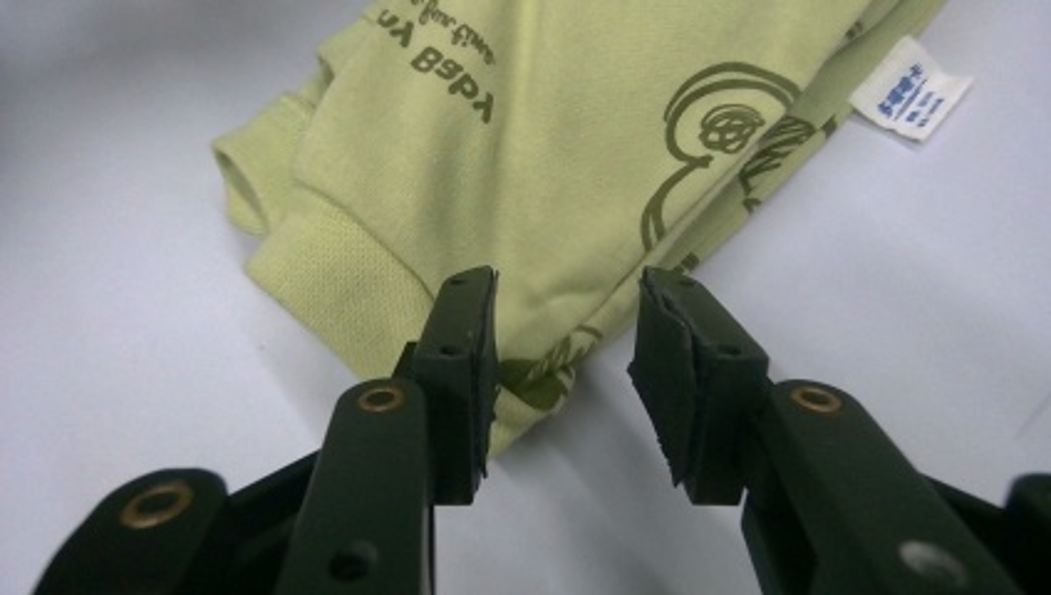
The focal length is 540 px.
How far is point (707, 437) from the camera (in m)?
0.074
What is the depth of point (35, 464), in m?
0.141
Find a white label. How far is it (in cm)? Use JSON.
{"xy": [908, 92], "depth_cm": 13.8}
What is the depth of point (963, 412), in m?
0.110
